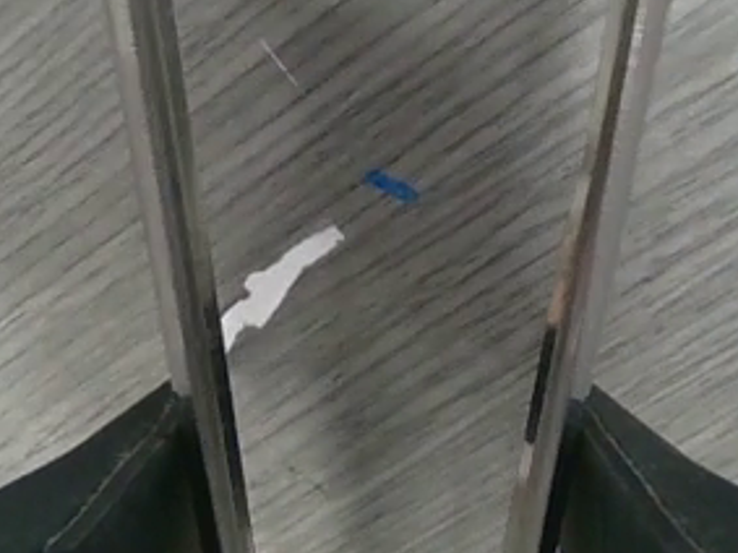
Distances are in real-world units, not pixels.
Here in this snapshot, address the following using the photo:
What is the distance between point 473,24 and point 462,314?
42 millimetres

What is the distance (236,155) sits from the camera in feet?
0.482

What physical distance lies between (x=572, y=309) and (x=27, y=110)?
8.4 centimetres

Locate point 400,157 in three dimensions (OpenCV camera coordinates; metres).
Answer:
(0.005, -0.017, 0.145)

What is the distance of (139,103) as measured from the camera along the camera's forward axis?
14.6 centimetres

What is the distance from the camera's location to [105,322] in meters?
0.158

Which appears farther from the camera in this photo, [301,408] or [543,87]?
[301,408]

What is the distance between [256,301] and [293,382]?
0.014 m

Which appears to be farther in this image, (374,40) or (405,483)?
(405,483)

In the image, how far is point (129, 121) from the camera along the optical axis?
0.482 ft

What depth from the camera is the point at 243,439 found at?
6.42 inches

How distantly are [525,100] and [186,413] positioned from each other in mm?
62

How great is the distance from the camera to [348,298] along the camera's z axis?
0.153 m

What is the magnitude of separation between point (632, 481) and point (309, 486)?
0.073 m

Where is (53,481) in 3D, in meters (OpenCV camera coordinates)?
(-0.031, 0.020, 0.102)

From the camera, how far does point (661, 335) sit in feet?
0.492

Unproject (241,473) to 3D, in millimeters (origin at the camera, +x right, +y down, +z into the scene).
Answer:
(-20, 31, 165)

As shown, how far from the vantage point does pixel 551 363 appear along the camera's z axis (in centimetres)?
15.3

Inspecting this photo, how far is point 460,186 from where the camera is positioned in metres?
0.145

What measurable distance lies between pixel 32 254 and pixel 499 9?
3.06 inches
